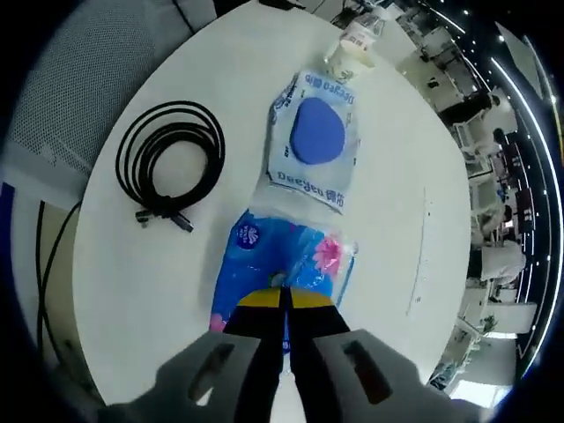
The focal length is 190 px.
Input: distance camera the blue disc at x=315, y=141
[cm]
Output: Looks like 22.8cm.
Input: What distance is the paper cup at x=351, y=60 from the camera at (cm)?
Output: Depth: 20.8cm.
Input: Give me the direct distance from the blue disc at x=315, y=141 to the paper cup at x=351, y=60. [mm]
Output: Just about 158mm.
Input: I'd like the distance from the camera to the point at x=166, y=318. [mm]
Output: 144mm from the camera.
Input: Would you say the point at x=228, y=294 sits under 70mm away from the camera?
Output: no
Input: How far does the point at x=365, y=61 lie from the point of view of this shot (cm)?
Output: 22.3cm.
